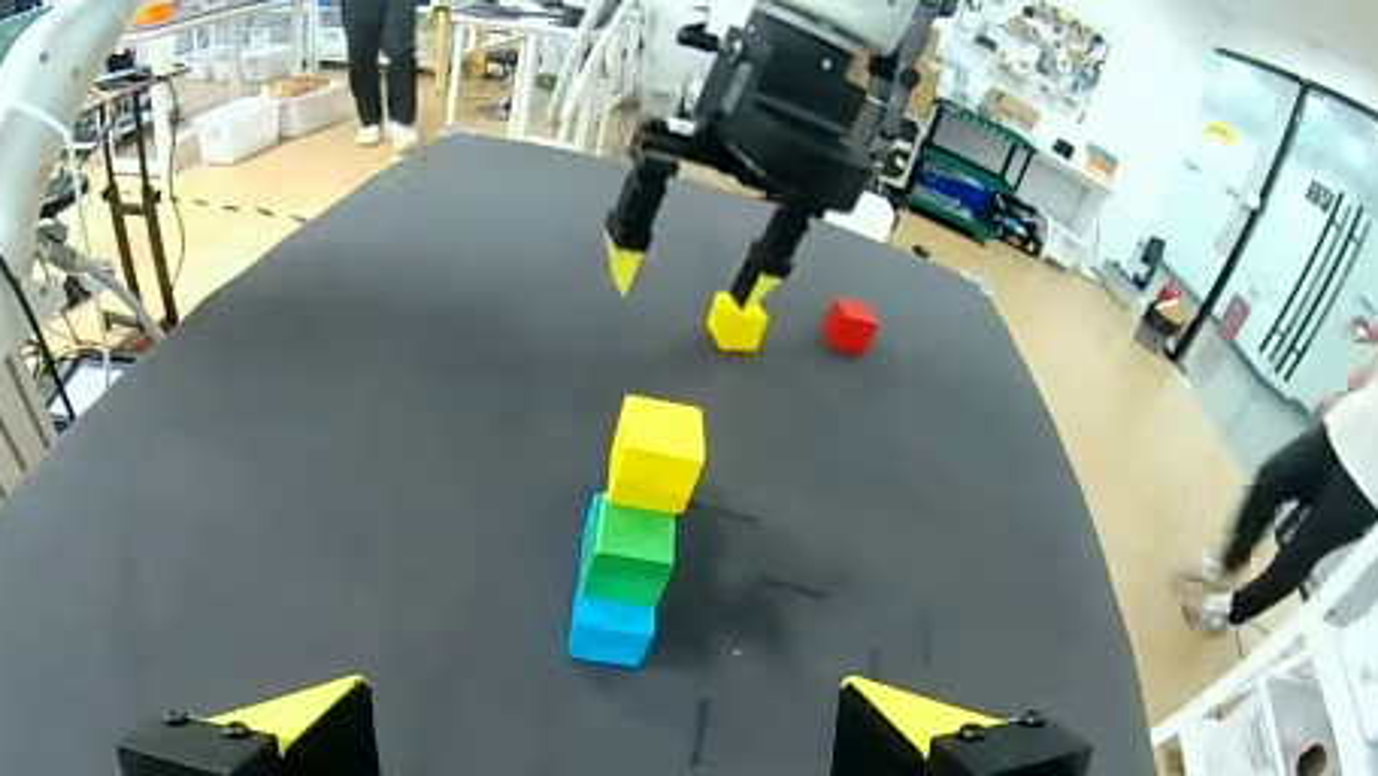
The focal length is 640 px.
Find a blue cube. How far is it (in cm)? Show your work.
Pixel: (613, 635)
Edge pixels: (571, 624), (649, 639)
Size in the image = √((649 - 571)² + (639 - 624)²) = 79 px
Real size ≈ 3.1 cm
Depth = focal length × real size / size in the image = 640 × 3.1 / 79 = 25.1 cm
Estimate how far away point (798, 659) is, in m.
0.278
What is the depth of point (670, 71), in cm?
292.9
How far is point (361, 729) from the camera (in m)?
0.098
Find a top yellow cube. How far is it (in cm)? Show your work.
Pixel: (658, 438)
Edge pixels: (649, 506), (667, 402)
Size in the image = √((667 - 649)² + (506 - 402)²) = 106 px
Real size ≈ 4.0 cm
Depth = focal length × real size / size in the image = 640 × 4.0 / 106 = 24.2 cm
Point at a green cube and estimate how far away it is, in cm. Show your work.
Pixel: (625, 544)
Edge pixels: (620, 602), (635, 510)
Size in the image = √((635 - 620)² + (602 - 510)²) = 93 px
Real size ≈ 3.6 cm
Depth = focal length × real size / size in the image = 640 × 3.6 / 93 = 24.8 cm
